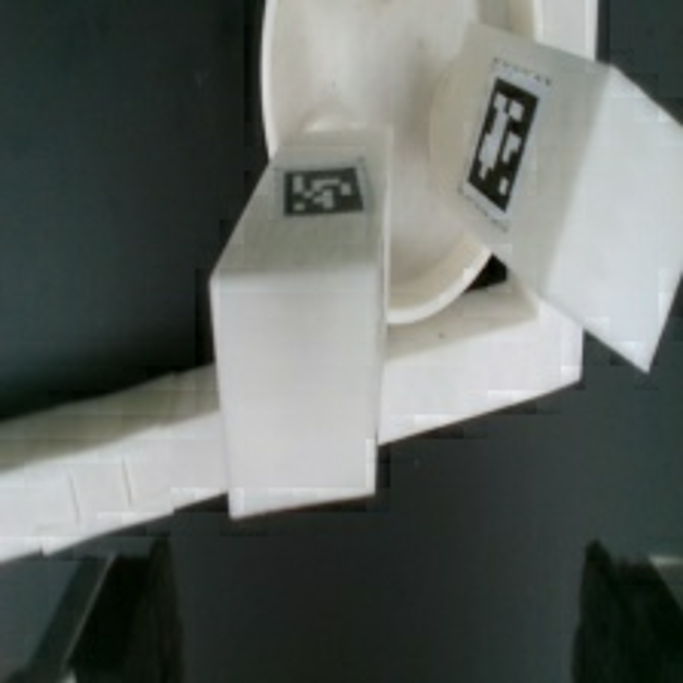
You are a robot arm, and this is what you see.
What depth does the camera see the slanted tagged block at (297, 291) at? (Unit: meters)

0.101 m

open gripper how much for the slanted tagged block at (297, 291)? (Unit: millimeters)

36 mm

